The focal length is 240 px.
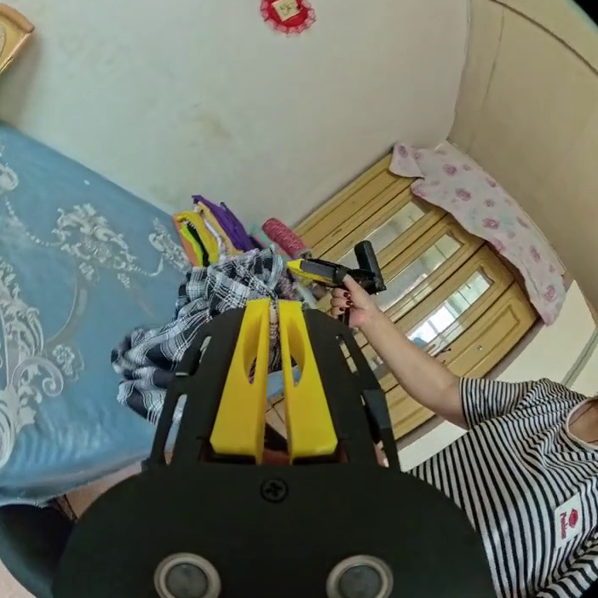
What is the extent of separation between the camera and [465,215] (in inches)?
75.04

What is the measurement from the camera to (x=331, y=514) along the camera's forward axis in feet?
0.135

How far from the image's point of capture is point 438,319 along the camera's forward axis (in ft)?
7.786

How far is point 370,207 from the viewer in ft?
7.535

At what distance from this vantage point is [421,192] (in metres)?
2.070

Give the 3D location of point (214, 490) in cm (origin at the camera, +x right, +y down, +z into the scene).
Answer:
(-1.9, 4.5, 4.3)

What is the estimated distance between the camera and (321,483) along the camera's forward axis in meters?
0.047

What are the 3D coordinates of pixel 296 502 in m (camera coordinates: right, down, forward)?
(0.001, 0.047, 0.043)

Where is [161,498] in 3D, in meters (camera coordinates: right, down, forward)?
(-0.032, 0.048, 0.038)

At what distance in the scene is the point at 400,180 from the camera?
2.175 metres

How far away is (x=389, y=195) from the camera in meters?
2.226

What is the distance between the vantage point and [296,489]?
46mm
